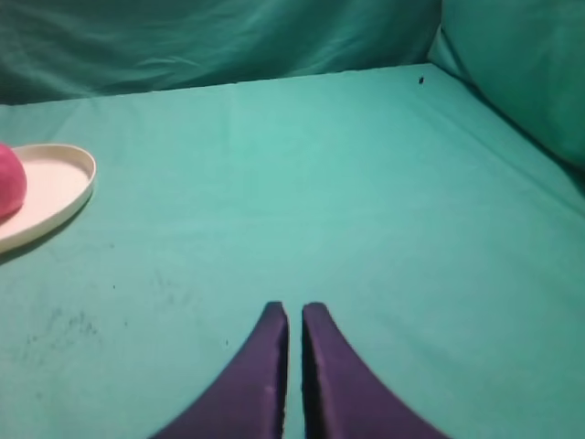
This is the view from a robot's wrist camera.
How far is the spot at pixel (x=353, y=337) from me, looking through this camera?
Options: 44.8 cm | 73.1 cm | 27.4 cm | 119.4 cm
27.4 cm
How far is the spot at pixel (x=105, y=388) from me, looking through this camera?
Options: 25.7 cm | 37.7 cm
25.7 cm
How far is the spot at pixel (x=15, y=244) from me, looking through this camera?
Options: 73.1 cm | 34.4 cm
34.4 cm
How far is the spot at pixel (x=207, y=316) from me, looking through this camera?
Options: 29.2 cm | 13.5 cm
29.2 cm
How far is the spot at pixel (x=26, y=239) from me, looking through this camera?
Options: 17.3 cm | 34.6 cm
34.6 cm
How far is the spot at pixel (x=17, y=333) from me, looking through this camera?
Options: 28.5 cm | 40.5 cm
28.5 cm
